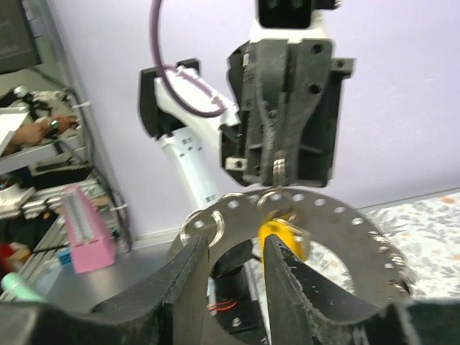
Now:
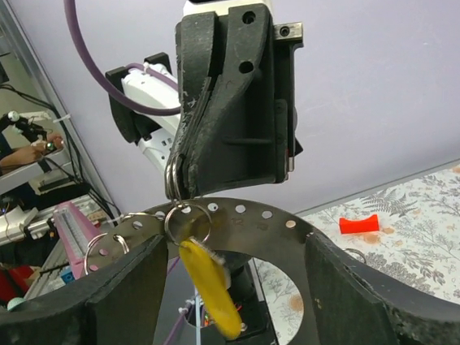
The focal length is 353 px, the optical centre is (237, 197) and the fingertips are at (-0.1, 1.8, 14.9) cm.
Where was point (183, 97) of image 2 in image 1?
[264, 106]
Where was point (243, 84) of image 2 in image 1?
[313, 102]
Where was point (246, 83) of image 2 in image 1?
[315, 102]
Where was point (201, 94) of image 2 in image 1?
[279, 105]
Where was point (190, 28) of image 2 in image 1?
[266, 50]
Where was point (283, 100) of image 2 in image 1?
[333, 120]
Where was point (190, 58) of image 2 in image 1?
[266, 75]
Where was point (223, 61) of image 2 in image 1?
[294, 81]
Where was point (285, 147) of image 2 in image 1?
[329, 159]
